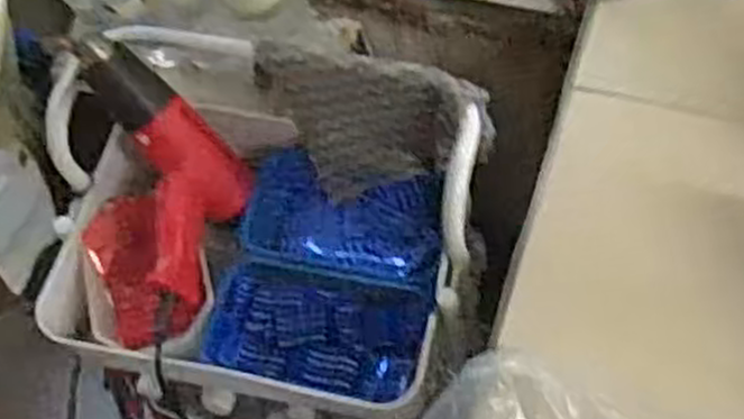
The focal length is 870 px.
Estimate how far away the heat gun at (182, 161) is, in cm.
86.8
